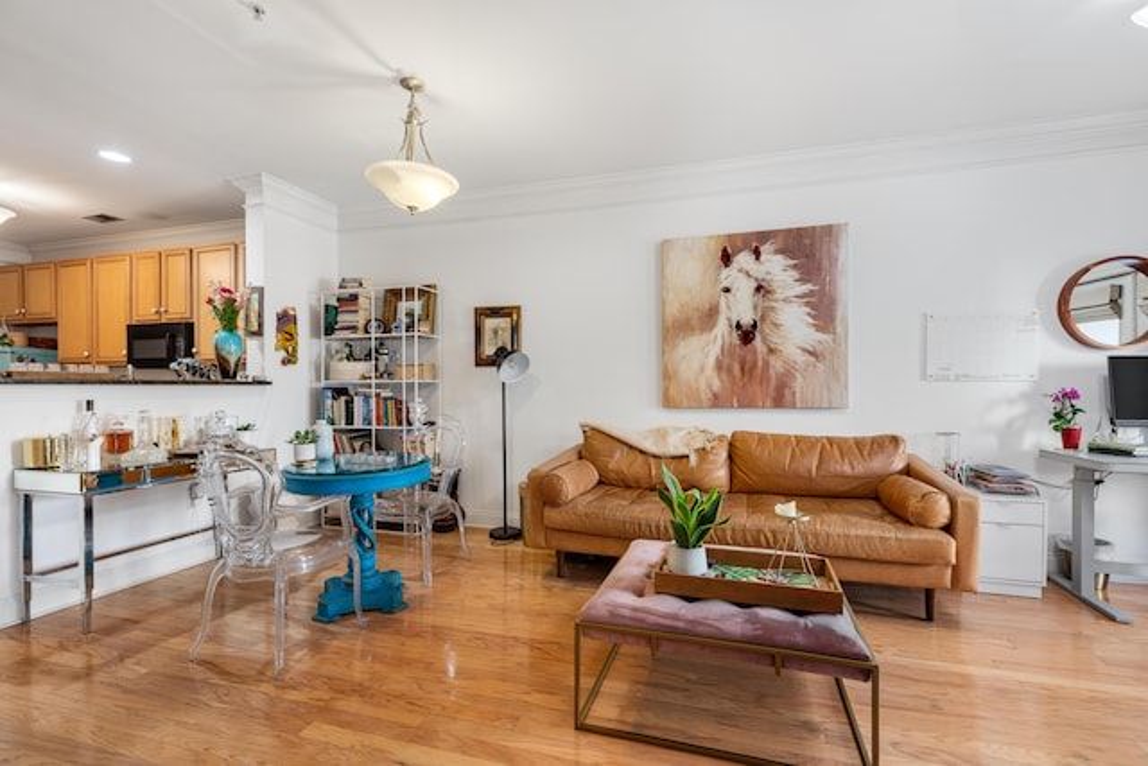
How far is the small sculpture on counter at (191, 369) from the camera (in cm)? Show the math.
Endpoints: (169, 368), (217, 370)
True span ≈ 37.6 cm
Span in the image = √((217 − 169)² + (370 − 368)²) = 48 px
Focal length ≈ 530 px
Distance = focal length × true span ÷ span in the image = 530 × 37.6 ÷ 48 = 415.2 cm
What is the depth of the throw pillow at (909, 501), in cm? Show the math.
Endpoints: (878, 485), (950, 520)
True span ≈ 40.6 cm
Span in the image = √((950 − 878)² + (520 − 485)²) = 80 px
Distance = focal length × true span ÷ span in the image = 530 × 40.6 ÷ 80 = 269.0 cm
